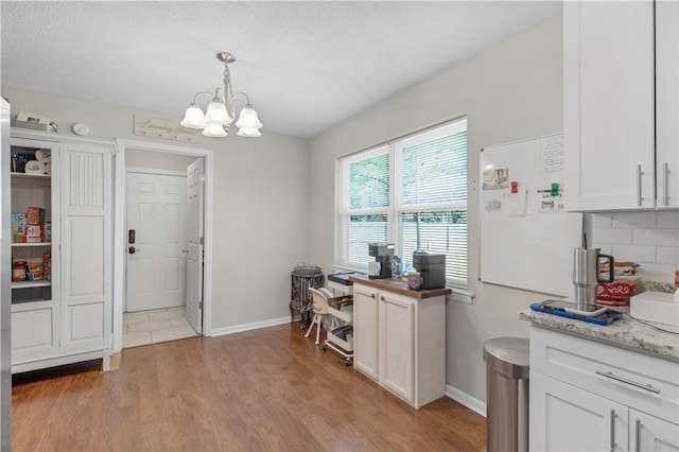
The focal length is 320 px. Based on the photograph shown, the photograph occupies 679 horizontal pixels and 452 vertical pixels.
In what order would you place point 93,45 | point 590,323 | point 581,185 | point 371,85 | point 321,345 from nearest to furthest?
point 590,323 < point 581,185 < point 93,45 < point 371,85 < point 321,345

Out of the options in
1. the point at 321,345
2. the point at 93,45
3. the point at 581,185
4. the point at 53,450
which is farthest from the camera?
the point at 321,345

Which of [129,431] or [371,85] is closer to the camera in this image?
[129,431]

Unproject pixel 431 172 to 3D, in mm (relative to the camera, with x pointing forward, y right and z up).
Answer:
(2816, 809, 472)

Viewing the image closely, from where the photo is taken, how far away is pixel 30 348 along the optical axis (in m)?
2.63

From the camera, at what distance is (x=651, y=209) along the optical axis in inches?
53.6

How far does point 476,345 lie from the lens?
2.32 metres

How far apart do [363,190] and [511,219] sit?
185cm

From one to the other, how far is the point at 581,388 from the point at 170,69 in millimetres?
3297

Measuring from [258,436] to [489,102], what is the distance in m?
2.72

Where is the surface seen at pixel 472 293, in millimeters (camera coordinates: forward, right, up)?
(2359, 983, -497)

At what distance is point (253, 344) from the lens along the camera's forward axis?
3617 millimetres

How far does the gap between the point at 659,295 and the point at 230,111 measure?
2684 millimetres

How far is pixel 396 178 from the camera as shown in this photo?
316 cm

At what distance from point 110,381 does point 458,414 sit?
9.31 feet

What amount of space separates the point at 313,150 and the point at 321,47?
2.31 metres

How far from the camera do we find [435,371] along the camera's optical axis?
2.42 meters

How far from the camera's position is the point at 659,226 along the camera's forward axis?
5.08ft

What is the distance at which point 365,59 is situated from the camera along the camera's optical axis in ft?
7.91

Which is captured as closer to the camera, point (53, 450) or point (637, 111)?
point (637, 111)

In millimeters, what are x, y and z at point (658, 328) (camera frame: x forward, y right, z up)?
(1226, 1222, -393)

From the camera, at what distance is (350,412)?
2289mm

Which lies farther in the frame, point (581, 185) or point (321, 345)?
point (321, 345)
